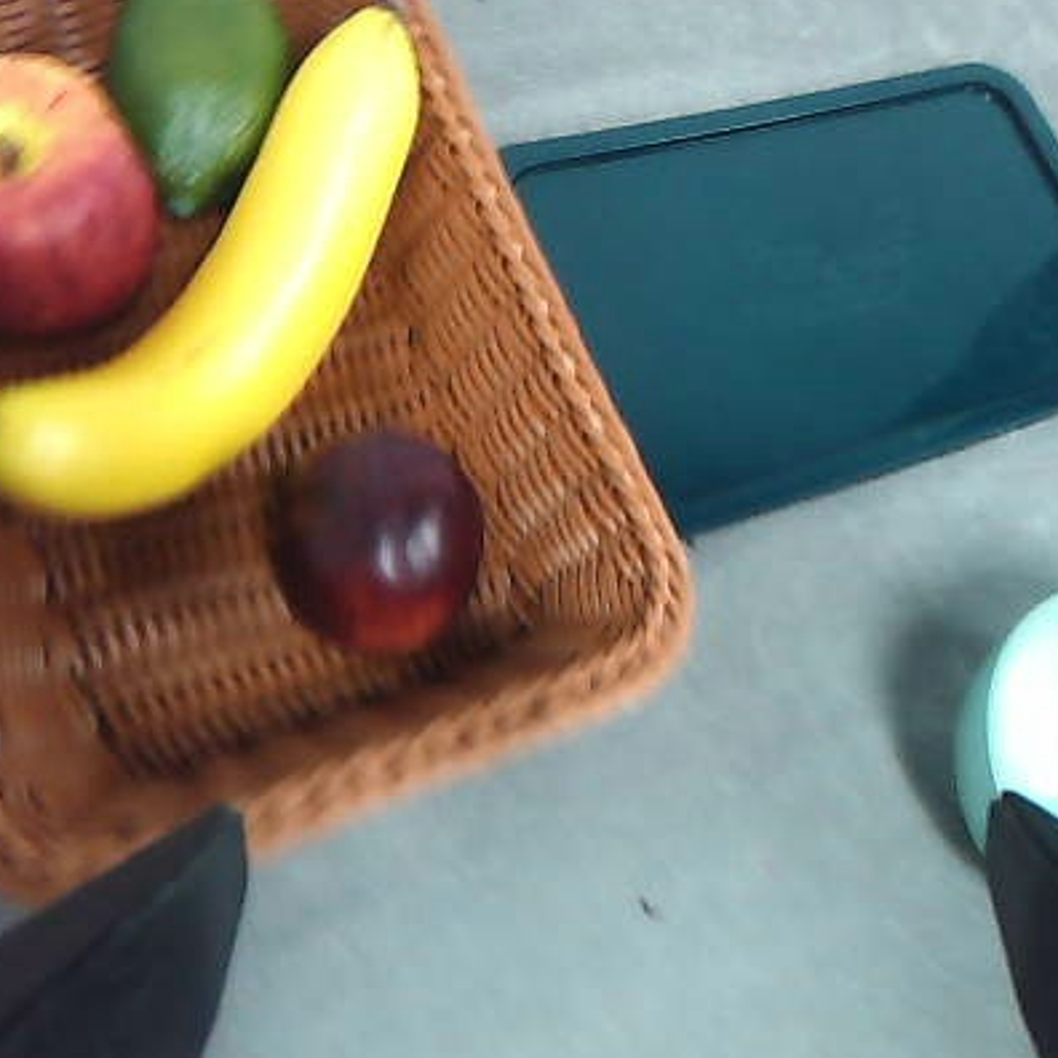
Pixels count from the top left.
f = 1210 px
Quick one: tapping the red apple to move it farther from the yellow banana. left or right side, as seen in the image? Right
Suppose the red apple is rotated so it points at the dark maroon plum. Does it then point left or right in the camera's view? Right
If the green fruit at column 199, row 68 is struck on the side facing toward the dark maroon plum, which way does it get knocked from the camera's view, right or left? Left
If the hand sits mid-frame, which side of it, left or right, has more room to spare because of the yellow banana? Right
